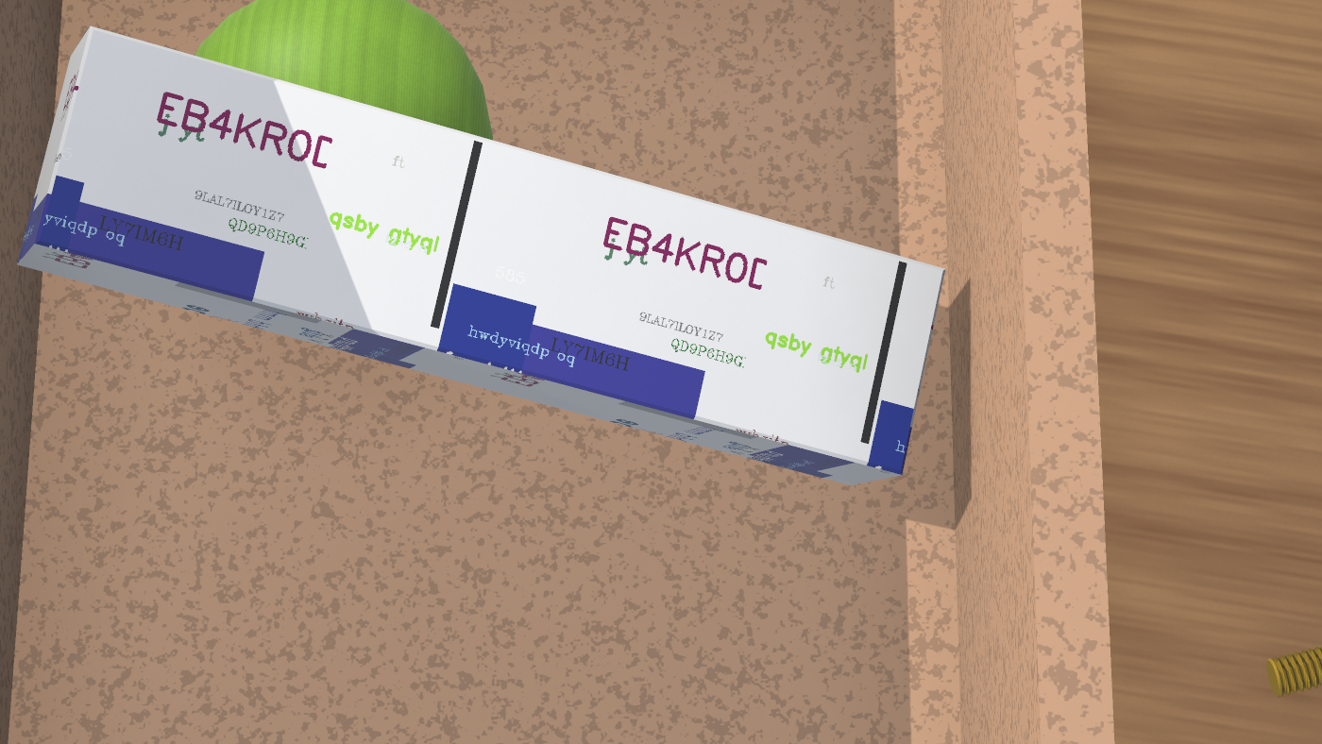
The z-distance from the camera to the box near (479, 262) is 76.8 centimeters.
Measured from the camera, point (456, 223) is 76.8 centimeters away.
Point (270, 468) and the box near (479, 262) sit about 13.2 centimeters from each other.
The depth at point (611, 522) is 86.9 centimeters.
The z-distance from the camera to point (41, 532) is 87.1 centimeters.
In this image, the depth of point (178, 606) is roughly 86.3 centimeters.
The estimated distance from point (135, 332) to point (456, 223) is 15.3 centimeters.
From where the picture was taken, point (270, 468) is about 87.6 centimeters away.
